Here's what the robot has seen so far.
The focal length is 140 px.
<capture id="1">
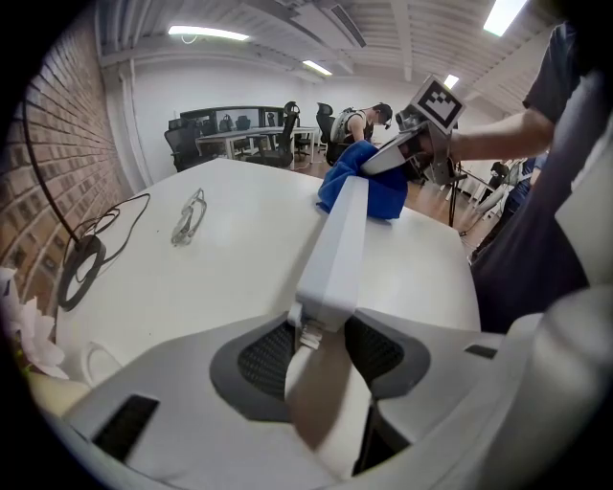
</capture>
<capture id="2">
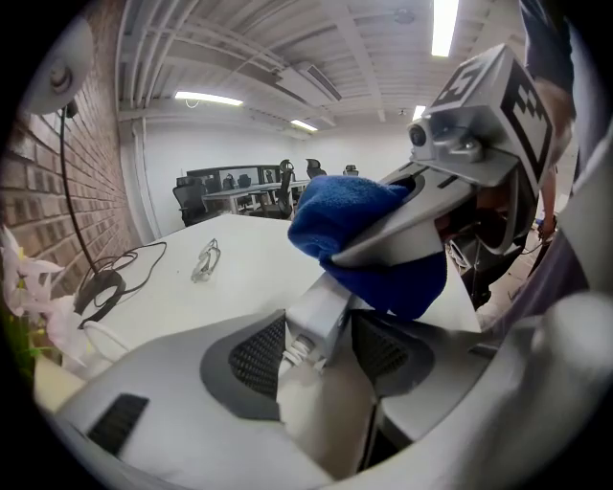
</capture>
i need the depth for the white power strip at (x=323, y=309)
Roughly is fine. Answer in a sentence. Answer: It's roughly 3 in from the lens.
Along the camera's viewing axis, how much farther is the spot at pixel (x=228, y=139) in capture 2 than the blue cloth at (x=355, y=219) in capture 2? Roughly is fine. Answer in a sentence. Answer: The gap is 115 in.
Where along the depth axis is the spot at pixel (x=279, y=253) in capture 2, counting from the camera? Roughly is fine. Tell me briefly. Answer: 10 in.
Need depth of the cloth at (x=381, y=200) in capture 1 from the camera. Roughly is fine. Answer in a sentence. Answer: I'd estimate 8 in.
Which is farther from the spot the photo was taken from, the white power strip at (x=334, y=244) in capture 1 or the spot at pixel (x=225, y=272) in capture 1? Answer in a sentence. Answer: The spot at pixel (x=225, y=272) in capture 1, it's more distant.
